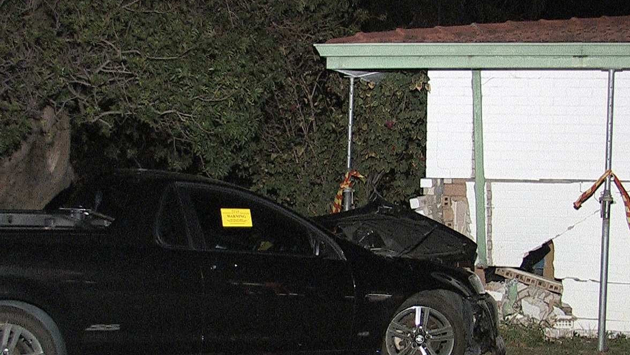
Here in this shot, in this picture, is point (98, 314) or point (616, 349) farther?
point (616, 349)

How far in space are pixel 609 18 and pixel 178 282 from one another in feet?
21.6

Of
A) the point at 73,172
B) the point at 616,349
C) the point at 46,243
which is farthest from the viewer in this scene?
the point at 73,172

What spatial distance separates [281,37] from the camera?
36.6 feet

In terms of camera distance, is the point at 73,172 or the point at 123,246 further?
the point at 73,172

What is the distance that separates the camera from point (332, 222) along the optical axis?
9.10 metres

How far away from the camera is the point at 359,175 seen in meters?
10.2

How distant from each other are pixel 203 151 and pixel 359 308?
10.4 feet

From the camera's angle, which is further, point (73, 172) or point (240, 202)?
point (73, 172)

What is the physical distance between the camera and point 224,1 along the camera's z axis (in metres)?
10.3

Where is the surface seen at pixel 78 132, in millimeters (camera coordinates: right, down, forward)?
(-3385, -638, 14371)

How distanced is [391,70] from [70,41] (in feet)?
10.1

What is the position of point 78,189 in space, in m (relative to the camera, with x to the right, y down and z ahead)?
(-1.85, 0.09, 7.86)

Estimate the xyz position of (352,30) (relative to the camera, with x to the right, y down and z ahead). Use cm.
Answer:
(47, -180, 1223)

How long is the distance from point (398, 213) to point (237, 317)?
243cm

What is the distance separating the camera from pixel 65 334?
6.69 meters

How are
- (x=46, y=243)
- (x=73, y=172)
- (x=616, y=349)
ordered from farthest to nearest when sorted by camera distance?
(x=73, y=172)
(x=616, y=349)
(x=46, y=243)

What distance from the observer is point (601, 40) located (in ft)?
29.9

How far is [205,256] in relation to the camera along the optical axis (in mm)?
7110

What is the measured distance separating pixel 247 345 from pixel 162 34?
135 inches

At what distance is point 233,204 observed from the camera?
24.2 feet

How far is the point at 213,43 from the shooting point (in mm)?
9633

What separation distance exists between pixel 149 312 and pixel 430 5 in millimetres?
16486
